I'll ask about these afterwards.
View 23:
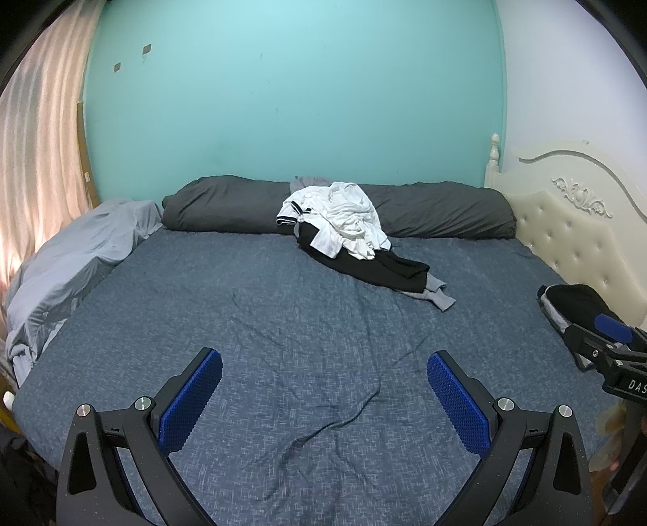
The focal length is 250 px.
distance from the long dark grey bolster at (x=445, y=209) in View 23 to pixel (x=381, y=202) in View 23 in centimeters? 30.2 cm.
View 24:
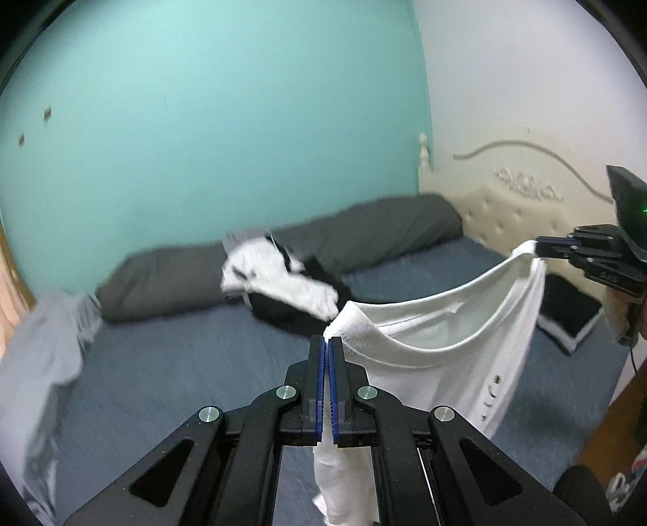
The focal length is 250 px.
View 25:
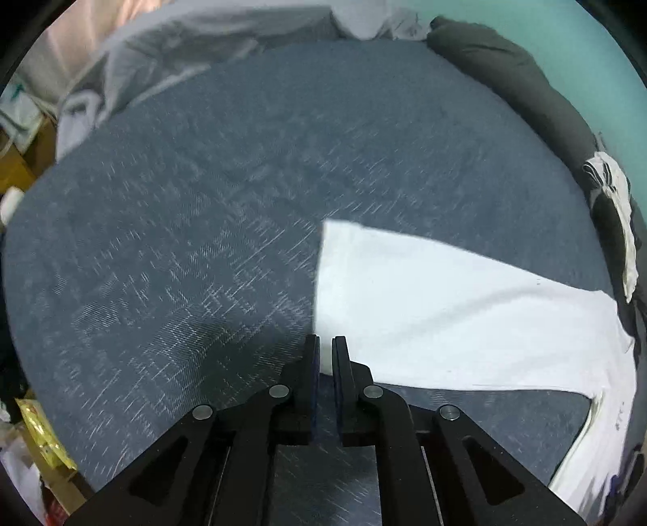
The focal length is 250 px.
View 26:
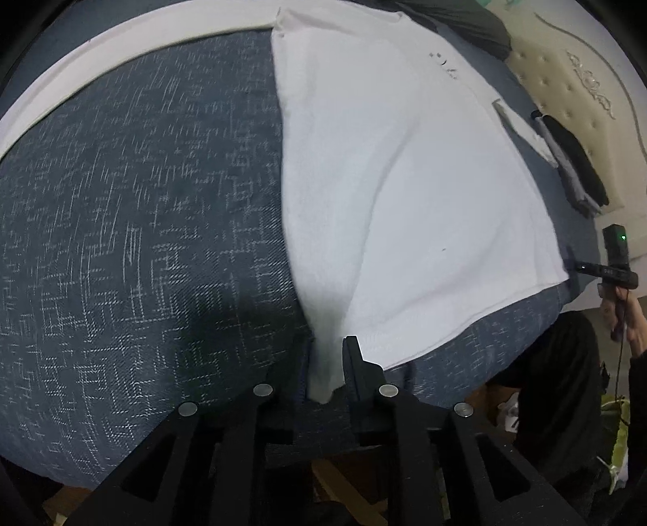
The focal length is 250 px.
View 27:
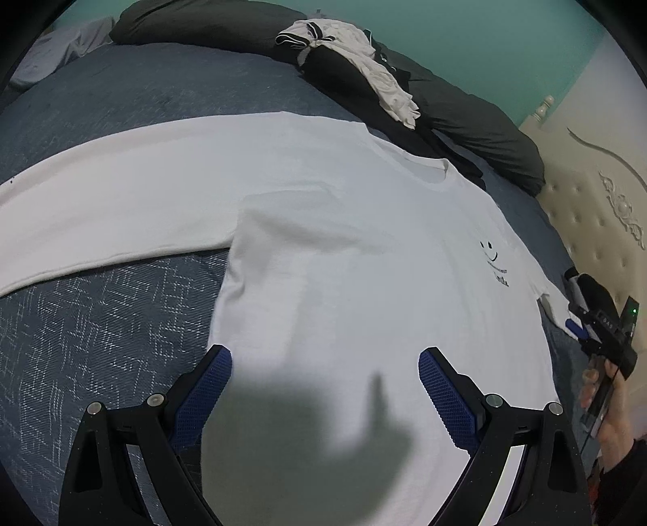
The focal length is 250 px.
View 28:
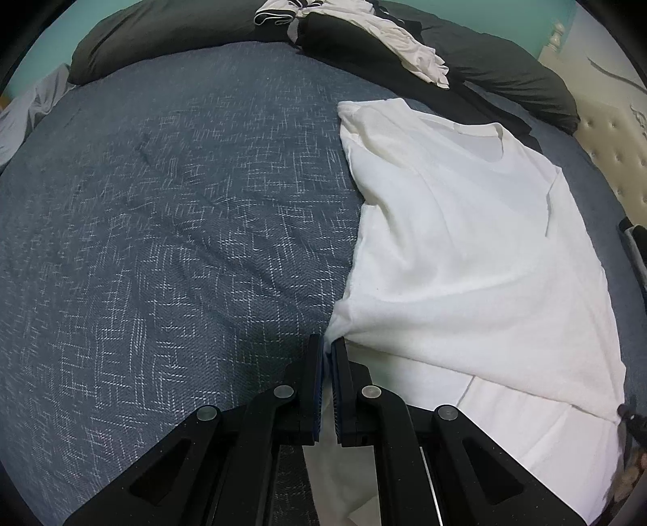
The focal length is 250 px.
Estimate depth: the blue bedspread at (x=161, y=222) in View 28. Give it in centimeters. 13.7 cm.
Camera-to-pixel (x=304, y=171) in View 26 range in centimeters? 16.6 cm.
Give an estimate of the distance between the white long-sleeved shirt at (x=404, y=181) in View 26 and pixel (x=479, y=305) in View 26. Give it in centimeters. 13.1 cm.
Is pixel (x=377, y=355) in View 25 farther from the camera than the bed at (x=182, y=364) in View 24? No.
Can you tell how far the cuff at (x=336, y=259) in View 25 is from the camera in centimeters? 17.6 cm.
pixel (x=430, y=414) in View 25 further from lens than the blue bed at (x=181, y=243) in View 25 No.
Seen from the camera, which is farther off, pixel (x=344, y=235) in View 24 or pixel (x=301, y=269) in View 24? Pixel (x=344, y=235) in View 24.
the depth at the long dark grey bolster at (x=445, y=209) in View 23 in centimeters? 100.5 cm.
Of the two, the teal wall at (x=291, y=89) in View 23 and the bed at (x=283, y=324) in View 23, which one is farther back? The teal wall.
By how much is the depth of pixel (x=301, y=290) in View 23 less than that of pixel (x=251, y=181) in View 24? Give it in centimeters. 34.0 cm.
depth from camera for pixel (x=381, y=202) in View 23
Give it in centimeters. 105.6 cm.
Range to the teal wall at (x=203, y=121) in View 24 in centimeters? 84.9 cm.
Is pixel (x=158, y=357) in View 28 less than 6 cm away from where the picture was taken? No.
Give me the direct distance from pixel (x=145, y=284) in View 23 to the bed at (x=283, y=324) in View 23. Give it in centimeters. 51.6 cm.
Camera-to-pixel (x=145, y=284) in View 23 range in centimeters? 68.7 cm.
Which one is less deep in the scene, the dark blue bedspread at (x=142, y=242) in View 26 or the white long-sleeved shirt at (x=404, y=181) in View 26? The dark blue bedspread.
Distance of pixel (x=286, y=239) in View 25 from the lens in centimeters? 17.4 cm.
